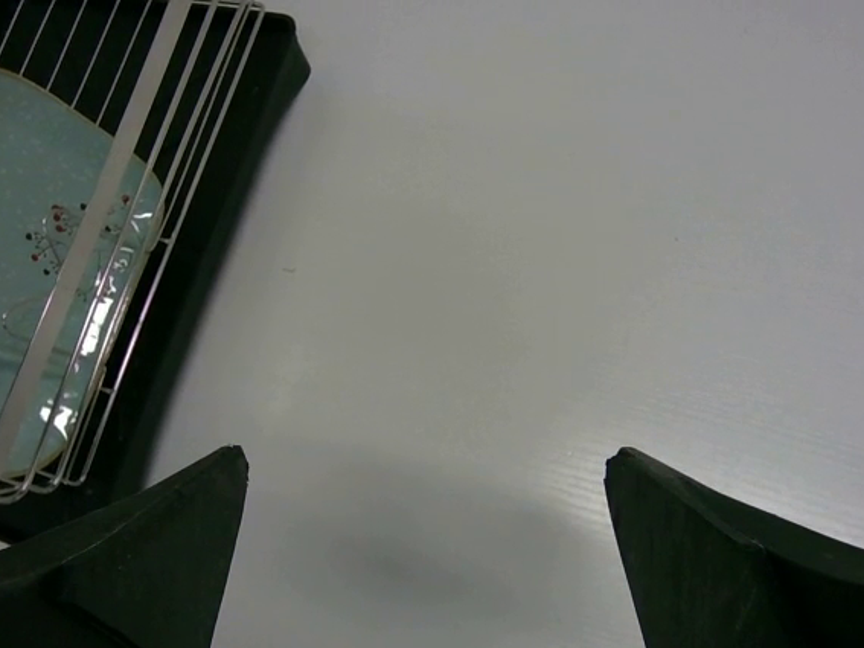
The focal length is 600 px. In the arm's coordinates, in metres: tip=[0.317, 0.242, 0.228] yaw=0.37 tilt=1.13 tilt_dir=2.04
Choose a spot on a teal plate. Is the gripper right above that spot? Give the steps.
Teal plate: at (20, 159)
Spot straight below the gripper: (509, 506)
Error right in the picture ~ -0.258 m
Error up in the picture ~ 0.190 m
Picture right, in the arm's axes = (cos(yaw), sin(yaw)) = (cos(0.37), sin(0.37)) = (0.932, 0.362)
Picture up, in the arm's axes = (-sin(yaw), cos(yaw)) = (-0.362, 0.932)
Move = error right * picture right + error up * picture up = -0.258 * (0.932, 0.362) + 0.190 * (-0.362, 0.932) = (-0.309, 0.084) m
New position = tip + move = (0.317, 0.242) + (-0.309, 0.084) = (0.008, 0.326) m
Length of the move = sqrt((-0.309)**2 + 0.084**2) = 0.320 m
Lined up (within 0.02 m)? 0.320 >= 0.02, so no
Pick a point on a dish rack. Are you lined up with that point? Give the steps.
Dish rack: at (48, 441)
Spot straight below the gripper: (509, 506)
Error right in the picture ~ -0.270 m
Error up in the picture ~ 0.038 m
Picture right, in the arm's axes = (cos(yaw), sin(yaw)) = (cos(0.37), sin(0.37)) = (0.932, 0.362)
Picture up, in the arm's axes = (-sin(yaw), cos(yaw)) = (-0.362, 0.932)
Move = error right * picture right + error up * picture up = -0.270 * (0.932, 0.362) + 0.038 * (-0.362, 0.932) = (-0.265, -0.062) m
New position = tip + move = (0.317, 0.242) + (-0.265, -0.062) = (0.052, 0.180) m
Length of the move = sqrt((-0.265)**2 + (-0.062)**2) = 0.272 m
Lined up (within 0.02 m)? 0.272 >= 0.02, so no
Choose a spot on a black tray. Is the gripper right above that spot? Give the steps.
Black tray: at (278, 69)
Spot straight below the gripper: (509, 506)
Error right in the picture ~ -0.152 m
Error up in the picture ~ 0.313 m
Picture right, in the arm's axes = (cos(yaw), sin(yaw)) = (cos(0.37), sin(0.37)) = (0.932, 0.362)
Picture up, in the arm's axes = (-sin(yaw), cos(yaw)) = (-0.362, 0.932)
Move = error right * picture right + error up * picture up = -0.152 * (0.932, 0.362) + 0.313 * (-0.362, 0.932) = (-0.255, 0.237) m
New position = tip + move = (0.317, 0.242) + (-0.255, 0.237) = (0.062, 0.479) m
Length of the move = sqrt((-0.255)**2 + 0.237**2) = 0.348 m
Lined up (within 0.02 m)? 0.348 >= 0.02, so no
